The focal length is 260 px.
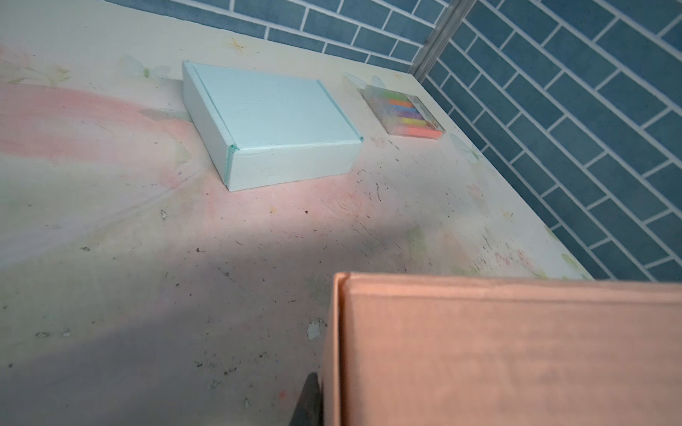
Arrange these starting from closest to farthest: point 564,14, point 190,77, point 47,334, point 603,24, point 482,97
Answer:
point 47,334 → point 190,77 → point 603,24 → point 564,14 → point 482,97

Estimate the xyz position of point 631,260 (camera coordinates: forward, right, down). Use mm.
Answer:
(496, 533, 84)

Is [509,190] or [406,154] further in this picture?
[509,190]

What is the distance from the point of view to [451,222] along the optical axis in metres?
0.367

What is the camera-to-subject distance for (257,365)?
0.156 m

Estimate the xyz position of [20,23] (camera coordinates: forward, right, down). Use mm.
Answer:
(230, -286, -159)

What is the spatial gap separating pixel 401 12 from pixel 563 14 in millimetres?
293

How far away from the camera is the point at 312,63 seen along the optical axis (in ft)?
1.500

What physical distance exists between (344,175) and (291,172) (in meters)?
0.079

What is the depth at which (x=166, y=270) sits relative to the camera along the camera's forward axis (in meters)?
0.164

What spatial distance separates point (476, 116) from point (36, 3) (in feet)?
2.443

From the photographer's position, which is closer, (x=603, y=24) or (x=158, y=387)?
(x=158, y=387)

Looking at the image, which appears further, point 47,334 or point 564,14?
point 564,14

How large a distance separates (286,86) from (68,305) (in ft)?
0.823

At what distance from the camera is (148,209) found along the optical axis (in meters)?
0.183

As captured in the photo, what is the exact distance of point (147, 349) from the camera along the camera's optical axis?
0.445 ft

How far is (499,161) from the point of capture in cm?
63.6

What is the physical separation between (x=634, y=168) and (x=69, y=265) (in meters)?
0.758

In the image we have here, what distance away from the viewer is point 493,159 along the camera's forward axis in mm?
644

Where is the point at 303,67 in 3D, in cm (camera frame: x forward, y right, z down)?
(43.2, -6.4, -21.8)

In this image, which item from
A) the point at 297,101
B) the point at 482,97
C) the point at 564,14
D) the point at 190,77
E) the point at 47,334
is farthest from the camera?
the point at 482,97

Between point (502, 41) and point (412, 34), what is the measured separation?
0.632 ft

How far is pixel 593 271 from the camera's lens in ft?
1.756
